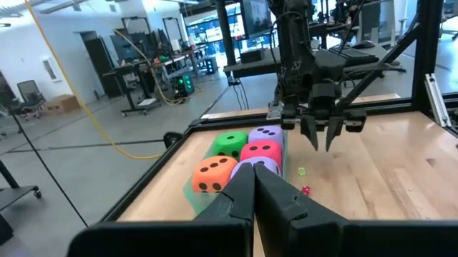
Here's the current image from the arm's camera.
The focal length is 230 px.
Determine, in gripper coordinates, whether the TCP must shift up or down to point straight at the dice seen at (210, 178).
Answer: down
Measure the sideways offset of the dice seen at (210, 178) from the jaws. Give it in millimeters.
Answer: 48 mm to the left
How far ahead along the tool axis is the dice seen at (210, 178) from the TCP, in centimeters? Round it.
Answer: 27 cm
